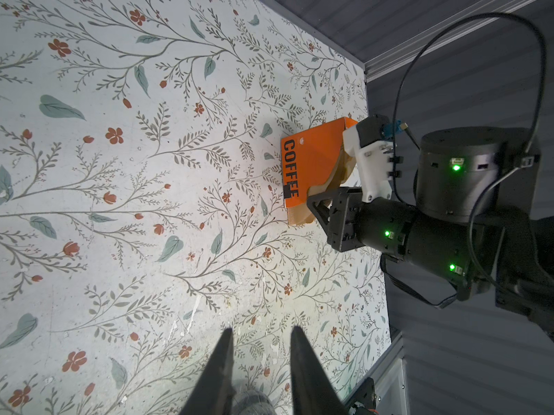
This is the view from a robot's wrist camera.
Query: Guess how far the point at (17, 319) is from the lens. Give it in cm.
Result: Around 17.3 cm.
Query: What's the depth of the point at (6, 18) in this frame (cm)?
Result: Roughly 17.9 cm from the viewpoint.
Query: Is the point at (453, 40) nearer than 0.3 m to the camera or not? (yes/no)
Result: No.
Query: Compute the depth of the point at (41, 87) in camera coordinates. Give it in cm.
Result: Its depth is about 19.2 cm.
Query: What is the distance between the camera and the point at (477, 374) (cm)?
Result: 59.7 cm from the camera.
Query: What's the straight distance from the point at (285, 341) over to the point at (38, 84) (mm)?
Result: About 422 mm apart.
